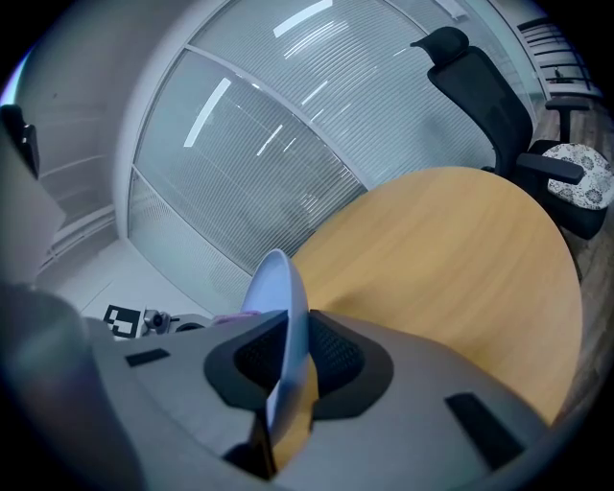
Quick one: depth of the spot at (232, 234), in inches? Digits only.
39.7
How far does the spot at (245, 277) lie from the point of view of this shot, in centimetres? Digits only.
118.7
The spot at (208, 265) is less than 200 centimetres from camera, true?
Yep.
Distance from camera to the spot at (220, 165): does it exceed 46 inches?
Nope.
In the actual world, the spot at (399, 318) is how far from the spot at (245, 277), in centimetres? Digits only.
121.9
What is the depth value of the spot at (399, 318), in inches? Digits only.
7.5
